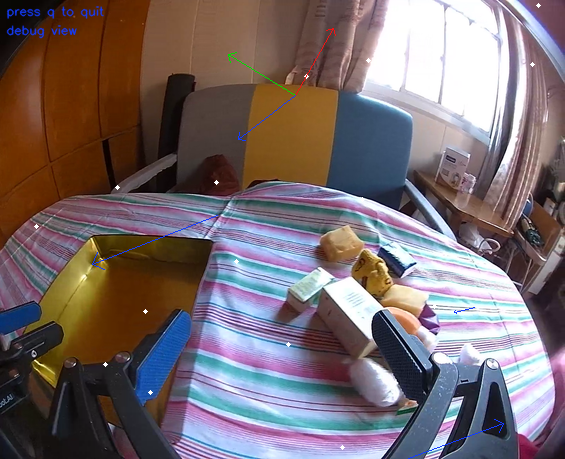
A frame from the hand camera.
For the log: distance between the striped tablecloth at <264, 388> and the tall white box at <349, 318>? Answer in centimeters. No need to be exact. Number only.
12
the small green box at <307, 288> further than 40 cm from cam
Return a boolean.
False
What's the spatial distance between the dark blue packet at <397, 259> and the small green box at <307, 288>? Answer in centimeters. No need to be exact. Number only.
20
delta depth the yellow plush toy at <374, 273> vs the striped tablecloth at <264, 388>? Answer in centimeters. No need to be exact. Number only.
10
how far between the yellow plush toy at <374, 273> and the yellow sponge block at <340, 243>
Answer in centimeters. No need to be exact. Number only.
9
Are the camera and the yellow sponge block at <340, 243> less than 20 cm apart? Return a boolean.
False
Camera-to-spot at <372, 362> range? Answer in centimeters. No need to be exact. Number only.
20
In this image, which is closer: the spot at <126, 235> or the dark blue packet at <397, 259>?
spot at <126, 235>
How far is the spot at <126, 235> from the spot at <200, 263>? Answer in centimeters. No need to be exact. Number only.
15
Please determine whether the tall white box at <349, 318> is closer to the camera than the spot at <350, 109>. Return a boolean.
True
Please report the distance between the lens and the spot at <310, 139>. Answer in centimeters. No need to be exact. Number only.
83
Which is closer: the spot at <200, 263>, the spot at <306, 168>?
spot at <200, 263>
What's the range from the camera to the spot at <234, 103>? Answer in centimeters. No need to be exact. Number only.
82
